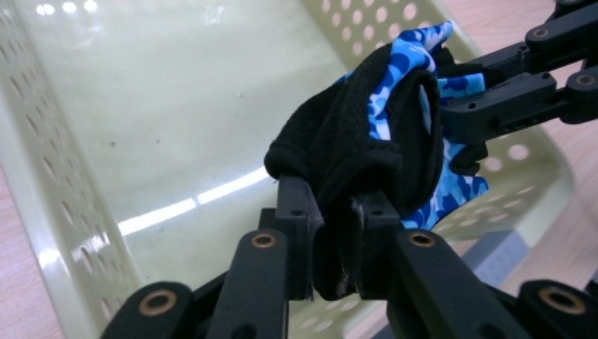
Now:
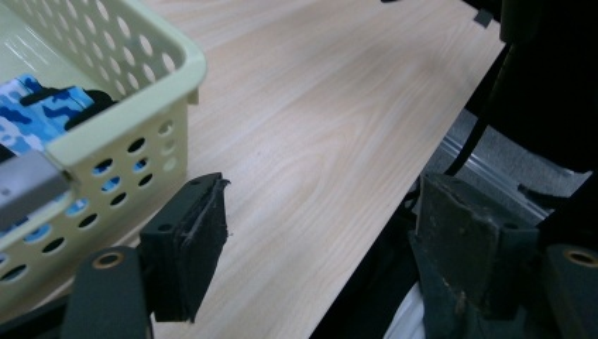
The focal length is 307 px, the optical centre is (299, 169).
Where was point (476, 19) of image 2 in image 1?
out of view
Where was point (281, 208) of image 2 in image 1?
hidden
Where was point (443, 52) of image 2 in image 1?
out of view
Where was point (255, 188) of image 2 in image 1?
hidden
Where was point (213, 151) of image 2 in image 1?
hidden
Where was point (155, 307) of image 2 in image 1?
on the gripper
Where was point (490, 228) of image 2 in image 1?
on the gripper
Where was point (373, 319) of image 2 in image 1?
out of view
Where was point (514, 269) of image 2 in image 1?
on the gripper
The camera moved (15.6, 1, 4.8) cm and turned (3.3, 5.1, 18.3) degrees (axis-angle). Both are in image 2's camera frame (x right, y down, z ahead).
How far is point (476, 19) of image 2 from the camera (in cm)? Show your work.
In image 1: out of view, so can't triangulate
Depth ≈ 41.0 cm
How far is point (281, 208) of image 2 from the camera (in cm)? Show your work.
In image 1: hidden, so can't triangulate
Depth ≈ 18.8 cm
